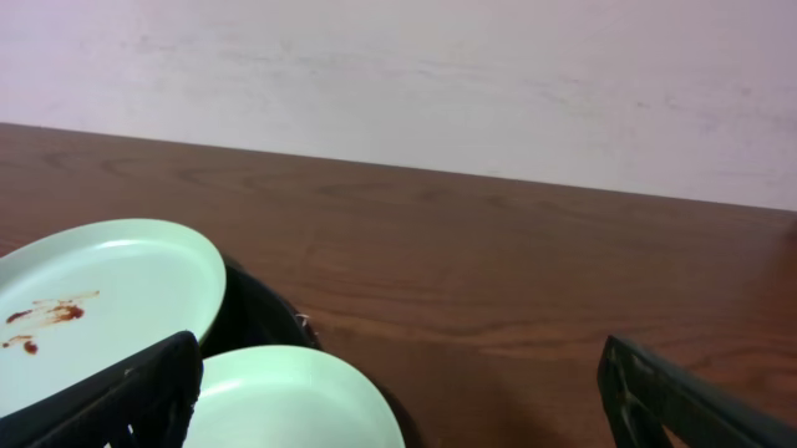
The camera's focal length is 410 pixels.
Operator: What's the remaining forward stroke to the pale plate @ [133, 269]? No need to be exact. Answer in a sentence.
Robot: To be level with the pale plate @ [133, 269], the gripper must still advance 0.21 metres.
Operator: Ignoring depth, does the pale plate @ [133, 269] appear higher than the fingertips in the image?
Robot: Yes.
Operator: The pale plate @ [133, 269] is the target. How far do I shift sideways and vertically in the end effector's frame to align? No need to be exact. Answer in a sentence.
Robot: The sideways and vertical offset from the gripper's axis to the pale plate @ [133, 269] is 0.22 metres left and 0.10 metres down.
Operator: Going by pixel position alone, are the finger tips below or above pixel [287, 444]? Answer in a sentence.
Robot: In the photo, the finger tips are above pixel [287, 444].
